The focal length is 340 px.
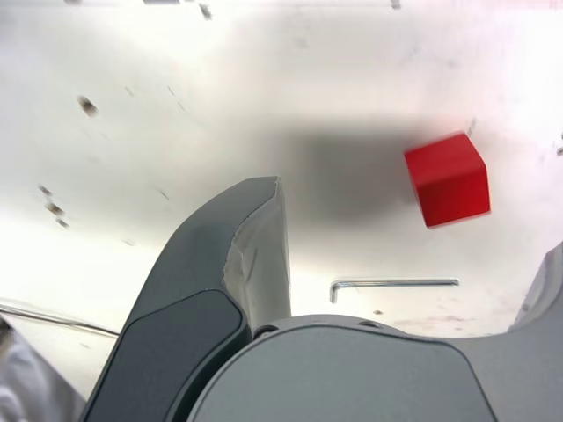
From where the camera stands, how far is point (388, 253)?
0.306 metres

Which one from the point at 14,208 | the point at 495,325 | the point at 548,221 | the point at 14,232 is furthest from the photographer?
the point at 495,325

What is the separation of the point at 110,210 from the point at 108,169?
0.151 ft

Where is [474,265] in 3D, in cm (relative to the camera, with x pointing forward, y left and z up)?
(30.9, -17.7, -4.9)

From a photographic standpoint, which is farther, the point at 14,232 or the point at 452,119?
the point at 14,232

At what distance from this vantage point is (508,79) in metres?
0.200

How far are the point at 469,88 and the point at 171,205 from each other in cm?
22.9

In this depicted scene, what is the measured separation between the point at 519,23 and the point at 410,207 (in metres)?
0.134

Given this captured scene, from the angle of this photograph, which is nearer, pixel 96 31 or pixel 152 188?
pixel 96 31

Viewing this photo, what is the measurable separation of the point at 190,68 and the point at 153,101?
36 mm

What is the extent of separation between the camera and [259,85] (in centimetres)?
21.2

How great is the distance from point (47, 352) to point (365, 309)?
46.5cm

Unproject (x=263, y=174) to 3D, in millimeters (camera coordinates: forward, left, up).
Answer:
(257, 11, 28)

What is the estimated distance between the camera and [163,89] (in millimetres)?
218

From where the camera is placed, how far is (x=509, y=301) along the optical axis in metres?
0.343

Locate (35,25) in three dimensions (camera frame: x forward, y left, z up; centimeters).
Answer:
(19.7, 14.1, 10.8)

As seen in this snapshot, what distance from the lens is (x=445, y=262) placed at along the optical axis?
0.310 metres

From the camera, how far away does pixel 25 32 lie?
0.201m

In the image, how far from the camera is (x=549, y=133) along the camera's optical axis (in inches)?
8.68

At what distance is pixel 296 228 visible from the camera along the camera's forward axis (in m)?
0.293

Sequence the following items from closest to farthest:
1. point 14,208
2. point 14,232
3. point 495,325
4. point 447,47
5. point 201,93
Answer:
1. point 447,47
2. point 201,93
3. point 14,208
4. point 14,232
5. point 495,325

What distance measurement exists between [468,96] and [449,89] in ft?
0.045

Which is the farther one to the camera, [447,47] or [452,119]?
[452,119]
